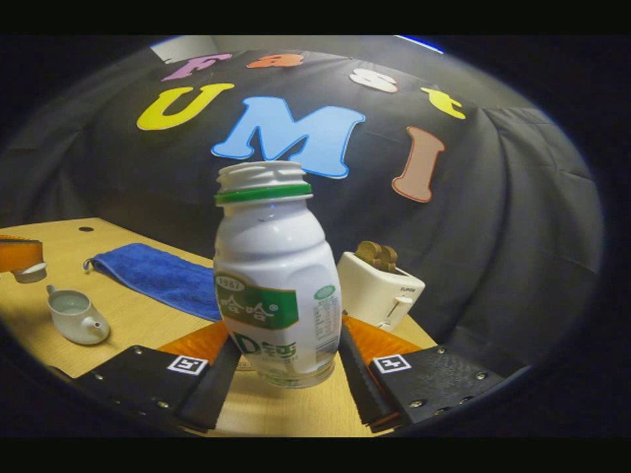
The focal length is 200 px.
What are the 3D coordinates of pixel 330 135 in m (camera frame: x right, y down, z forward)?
(0.053, -0.296, 0.444)

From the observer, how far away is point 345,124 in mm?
441

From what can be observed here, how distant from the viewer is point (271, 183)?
7.4 cm

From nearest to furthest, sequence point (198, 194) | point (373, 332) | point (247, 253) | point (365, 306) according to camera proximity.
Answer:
1. point (247, 253)
2. point (373, 332)
3. point (365, 306)
4. point (198, 194)

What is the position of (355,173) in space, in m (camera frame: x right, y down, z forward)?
(0.109, -0.184, 0.479)

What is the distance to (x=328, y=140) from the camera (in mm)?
447

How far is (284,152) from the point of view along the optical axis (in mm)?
444

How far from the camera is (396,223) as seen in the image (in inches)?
20.46

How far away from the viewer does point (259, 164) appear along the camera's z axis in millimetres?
72

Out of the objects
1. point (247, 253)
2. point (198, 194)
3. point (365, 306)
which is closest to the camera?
point (247, 253)

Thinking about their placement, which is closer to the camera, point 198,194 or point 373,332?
point 373,332

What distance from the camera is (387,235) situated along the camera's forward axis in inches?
20.63

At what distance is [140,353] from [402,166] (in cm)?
62.1

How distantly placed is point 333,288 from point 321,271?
14 mm

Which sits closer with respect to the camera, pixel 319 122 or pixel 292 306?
pixel 292 306

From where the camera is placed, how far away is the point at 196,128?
390 millimetres

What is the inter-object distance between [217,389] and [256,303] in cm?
5.4

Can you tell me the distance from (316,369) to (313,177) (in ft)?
1.49

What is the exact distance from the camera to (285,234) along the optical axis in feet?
0.24

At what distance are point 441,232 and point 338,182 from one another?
37.8cm

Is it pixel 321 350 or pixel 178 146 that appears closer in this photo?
pixel 321 350

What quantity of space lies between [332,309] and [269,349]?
39 mm

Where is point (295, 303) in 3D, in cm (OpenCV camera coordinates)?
(-0.7, 3.0, 7.5)
